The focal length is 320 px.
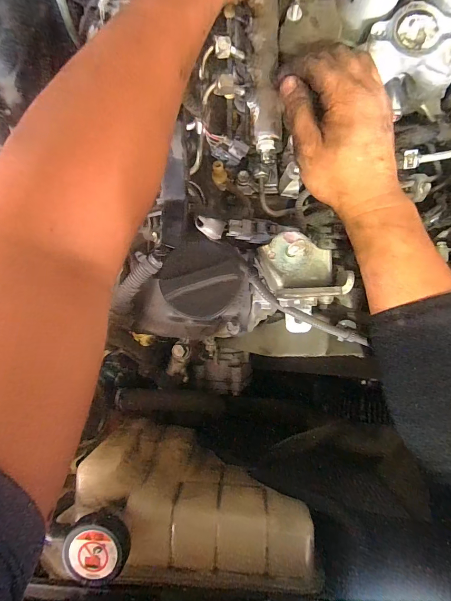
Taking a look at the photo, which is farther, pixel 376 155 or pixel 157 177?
pixel 376 155

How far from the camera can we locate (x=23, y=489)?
13.1cm

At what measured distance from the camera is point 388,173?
275 mm

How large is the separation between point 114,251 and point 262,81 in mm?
245

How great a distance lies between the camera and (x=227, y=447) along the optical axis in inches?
15.20

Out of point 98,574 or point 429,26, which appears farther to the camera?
point 429,26

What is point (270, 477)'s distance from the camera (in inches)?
13.64

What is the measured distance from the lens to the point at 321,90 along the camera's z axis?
0.874ft

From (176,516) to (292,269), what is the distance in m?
0.227

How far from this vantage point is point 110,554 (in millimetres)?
242

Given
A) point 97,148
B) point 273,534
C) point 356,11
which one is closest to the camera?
point 97,148

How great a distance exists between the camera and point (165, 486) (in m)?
0.303

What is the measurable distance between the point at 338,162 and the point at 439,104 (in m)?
0.211

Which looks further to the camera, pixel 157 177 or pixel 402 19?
pixel 402 19

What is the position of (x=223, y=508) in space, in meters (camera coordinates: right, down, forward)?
(-0.002, 0.179, 0.276)

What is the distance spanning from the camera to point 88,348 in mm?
180

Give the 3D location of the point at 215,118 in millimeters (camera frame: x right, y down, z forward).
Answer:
(-12, -217, 383)

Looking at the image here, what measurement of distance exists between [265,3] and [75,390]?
39.3cm

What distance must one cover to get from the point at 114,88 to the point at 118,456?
30.1 centimetres

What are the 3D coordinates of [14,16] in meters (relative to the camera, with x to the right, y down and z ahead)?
(-0.207, -0.279, 0.316)

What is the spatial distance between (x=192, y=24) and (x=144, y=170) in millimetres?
121

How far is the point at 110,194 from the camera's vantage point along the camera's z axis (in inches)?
7.67

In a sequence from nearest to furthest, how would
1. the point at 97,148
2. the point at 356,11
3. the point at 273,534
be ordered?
the point at 97,148
the point at 273,534
the point at 356,11
